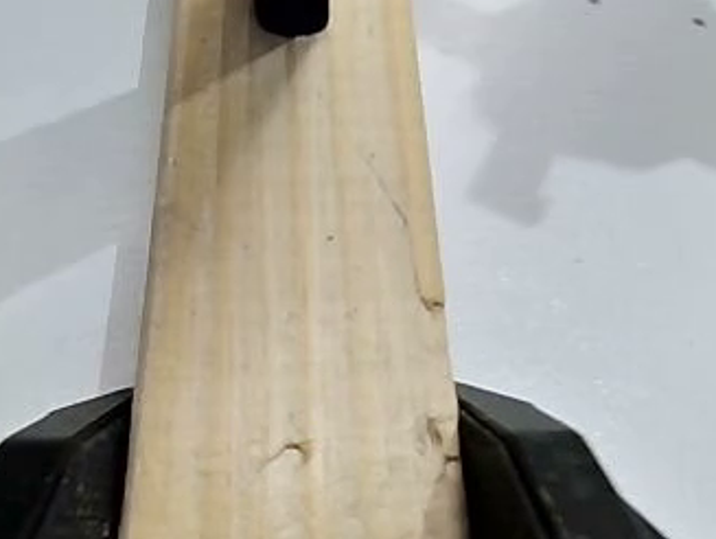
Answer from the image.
<question>Under 7 cm from the camera, the spot at <171, 97>?</question>
<answer>no</answer>
<question>For the spot at <55, 329> and the spot at <546, 434>, which is farther from the camera?</question>
<answer>the spot at <55, 329></answer>
<question>Can you tell me whether the spot at <428, 193> or the spot at <53, 515> is closer to the camera?</question>
<answer>the spot at <53, 515></answer>
<question>Is the camera more than 20 cm away from the spot at <662, 279>?</question>
<answer>no</answer>
<question>what is distance of the pale wooden leg bar at <296, 340> to the camera</question>
<answer>8.7 cm</answer>
